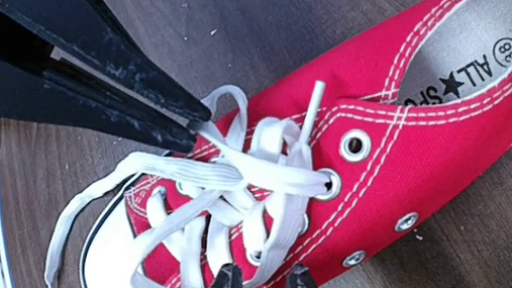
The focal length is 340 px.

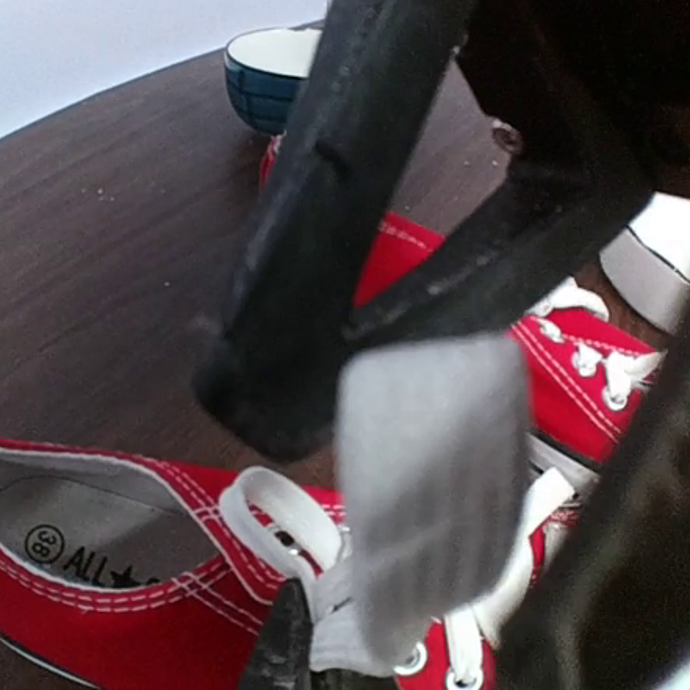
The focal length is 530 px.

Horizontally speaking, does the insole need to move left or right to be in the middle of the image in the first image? left
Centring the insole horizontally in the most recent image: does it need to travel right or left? right
